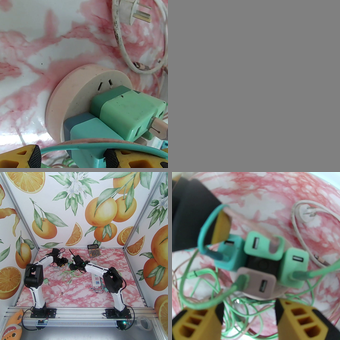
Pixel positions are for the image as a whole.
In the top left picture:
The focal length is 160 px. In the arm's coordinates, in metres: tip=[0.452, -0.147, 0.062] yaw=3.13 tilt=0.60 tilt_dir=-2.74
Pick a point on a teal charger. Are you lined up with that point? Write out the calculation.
Teal charger: pixel (92, 129)
Spot straight below the gripper: (30, 110)
Gap right in the picture ≈ 0.028 m
Gap up in the picture ≈ 0.000 m
Picture right, in the arm's axes = (cos(yaw), sin(yaw)) = (cos(3.13), sin(3.13)) = (-1.000, 0.012)
Picture up, in the arm's axes = (-sin(yaw), cos(yaw)) = (-0.012, -1.000)
Move = gap right × picture right + gap up × picture up = 0.028 × (-1.000, 0.012) + 0.000 × (-0.012, -1.000) = (-0.028, 0.000) m
Target = tip + move = (0.452, -0.147) + (-0.028, 0.000) = (0.424, -0.147) m
Length of the move = √((-0.028)² + 0.000²) = 0.028 m
Lined up (within 0.02 m)? 0.028 ≥ 0.02, so no
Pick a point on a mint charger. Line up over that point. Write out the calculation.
Mint charger: pixel (129, 109)
Spot straight below the gripper: (30, 110)
Gap right in the picture ≈ 0.055 m
Gap up in the picture ≈ 0.013 m
Picture right, in the arm's axes = (cos(yaw), sin(yaw)) = (cos(3.13), sin(3.13)) = (-1.000, 0.012)
Picture up, in the arm's axes = (-sin(yaw), cos(yaw)) = (-0.012, -1.000)
Move = gap right × picture right + gap up × picture up = 0.055 × (-1.000, 0.012) + 0.013 × (-0.012, -1.000) = (-0.055, -0.012) m
Target = tip + move = (0.452, -0.147) + (-0.055, -0.012) = (0.397, -0.159) m
Length of the move = √((-0.055)² + (-0.012)²) = 0.056 m
Lined up before the move (within 0.02 m)? 0.056 ≥ 0.02, so no
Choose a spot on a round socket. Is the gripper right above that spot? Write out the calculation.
Round socket: pixel (77, 90)
Spot straight below the gripper: (30, 110)
Gap right in the picture ≈ 0.031 m
Gap up in the picture ≈ 0.023 m
Picture right, in the arm's axes = (cos(yaw), sin(yaw)) = (cos(3.13), sin(3.13)) = (-1.000, 0.012)
Picture up, in the arm's axes = (-sin(yaw), cos(yaw)) = (-0.012, -1.000)
Move = gap right × picture right + gap up × picture up = 0.031 × (-1.000, 0.012) + 0.023 × (-0.012, -1.000) = (-0.031, -0.023) m
Target = tip + move = (0.452, -0.147) + (-0.031, -0.023) = (0.421, -0.170) m
Length of the move = √((-0.031)² + (-0.023)²) = 0.039 m
Lined up (within 0.02 m)? 0.039 ≥ 0.02, so no
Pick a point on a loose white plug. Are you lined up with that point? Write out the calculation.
Loose white plug: pixel (131, 8)
Spot straight below the gripper: (30, 110)
Gap right in the picture ≈ 0.117 m
Gap up in the picture ≈ 0.101 m
Picture right, in the arm's axes = (cos(yaw), sin(yaw)) = (cos(3.13), sin(3.13)) = (-1.000, 0.012)
Picture up, in the arm's axes = (-sin(yaw), cos(yaw)) = (-0.012, -1.000)
Move = gap right × picture right + gap up × picture up = 0.117 × (-1.000, 0.012) + 0.101 × (-0.012, -1.000) = (-0.118, -0.100) m
Target = tip + move = (0.452, -0.147) + (-0.118, -0.100) = (0.334, -0.247) m
Length of the move = √((-0.118)² + (-0.100)²) = 0.155 m
Lined up (within 0.02 m)? 0.155 ≥ 0.02, so no
